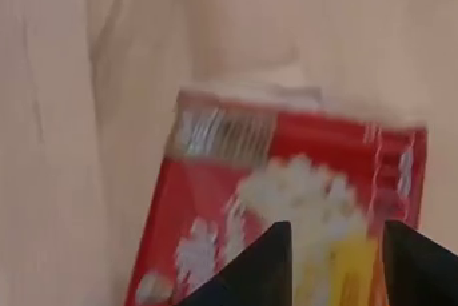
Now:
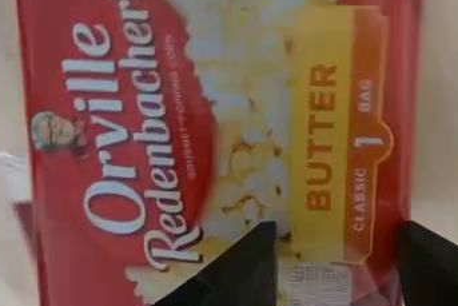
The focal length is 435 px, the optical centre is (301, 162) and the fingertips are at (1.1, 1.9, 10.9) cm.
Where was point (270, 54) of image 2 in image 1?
[320, 262]
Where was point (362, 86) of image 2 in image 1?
[377, 291]
